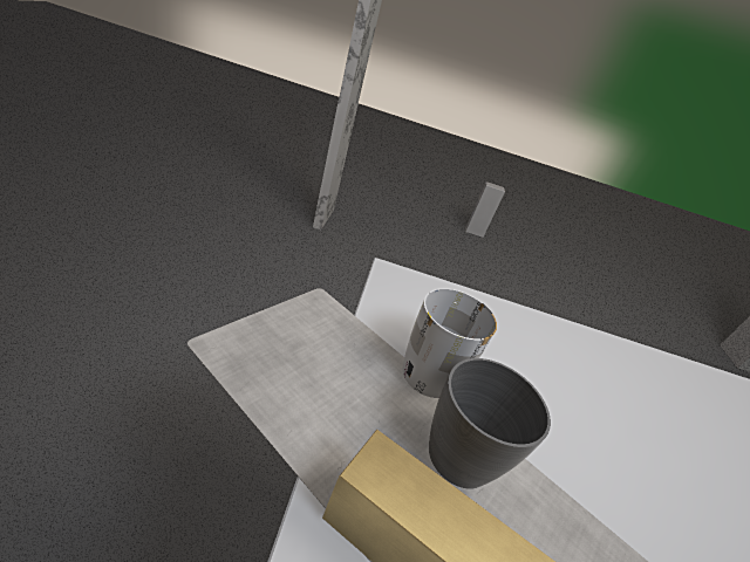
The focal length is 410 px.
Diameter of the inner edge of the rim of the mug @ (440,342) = 0.083 m
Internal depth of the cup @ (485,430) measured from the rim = 0.095 m
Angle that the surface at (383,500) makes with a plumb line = 90°
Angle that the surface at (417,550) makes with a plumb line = 0°
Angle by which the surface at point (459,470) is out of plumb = 11°
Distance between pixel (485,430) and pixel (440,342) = 0.112 m
